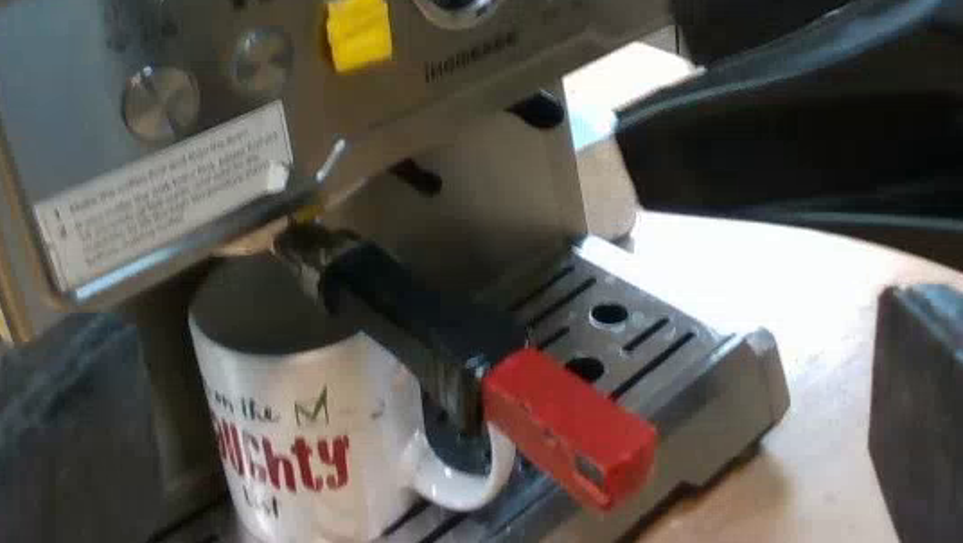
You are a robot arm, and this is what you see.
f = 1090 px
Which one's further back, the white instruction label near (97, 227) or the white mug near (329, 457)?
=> the white mug
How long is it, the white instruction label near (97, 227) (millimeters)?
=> 69 millimeters
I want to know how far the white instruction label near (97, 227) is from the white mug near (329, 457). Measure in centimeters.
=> 16.5 centimeters
